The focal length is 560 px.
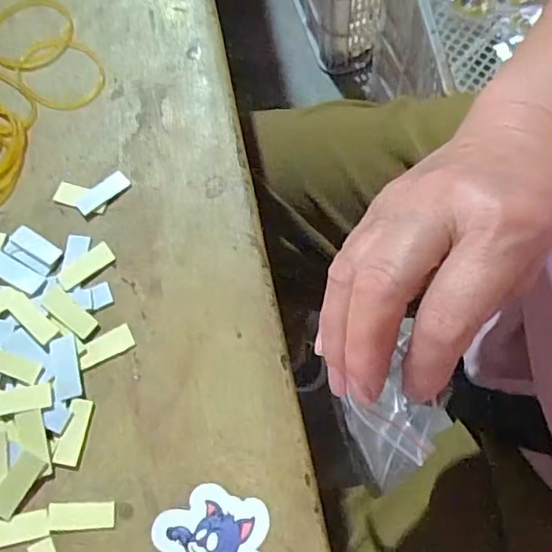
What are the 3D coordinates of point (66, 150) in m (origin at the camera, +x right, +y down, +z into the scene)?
(-0.110, -0.066, 0.295)

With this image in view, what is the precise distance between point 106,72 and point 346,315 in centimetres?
19.8

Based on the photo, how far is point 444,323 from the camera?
196mm

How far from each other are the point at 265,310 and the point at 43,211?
12.6cm

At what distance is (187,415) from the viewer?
0.25 meters

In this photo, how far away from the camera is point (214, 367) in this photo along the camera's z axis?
0.26 meters

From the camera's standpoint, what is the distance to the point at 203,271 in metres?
0.27

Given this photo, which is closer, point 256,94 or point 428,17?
point 428,17

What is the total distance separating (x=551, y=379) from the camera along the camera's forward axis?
0.32 meters

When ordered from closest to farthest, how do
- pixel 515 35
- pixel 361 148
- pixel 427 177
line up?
1. pixel 427 177
2. pixel 361 148
3. pixel 515 35

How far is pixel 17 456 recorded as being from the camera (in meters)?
0.24

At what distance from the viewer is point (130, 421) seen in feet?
0.82

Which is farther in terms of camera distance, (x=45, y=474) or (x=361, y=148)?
(x=361, y=148)

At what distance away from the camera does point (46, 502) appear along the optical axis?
242 millimetres

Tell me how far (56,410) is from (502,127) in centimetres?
23.3

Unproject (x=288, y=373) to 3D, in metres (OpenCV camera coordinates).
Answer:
(0.006, 0.044, 0.254)

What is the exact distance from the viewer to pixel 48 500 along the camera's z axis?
0.24m

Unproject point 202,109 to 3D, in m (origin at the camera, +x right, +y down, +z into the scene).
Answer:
(-0.039, -0.089, 0.298)

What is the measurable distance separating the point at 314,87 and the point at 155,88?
35.86 inches

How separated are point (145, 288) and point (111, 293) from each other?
1.6cm

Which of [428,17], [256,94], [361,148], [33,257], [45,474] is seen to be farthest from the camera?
[256,94]

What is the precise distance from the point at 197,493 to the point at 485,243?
154 mm
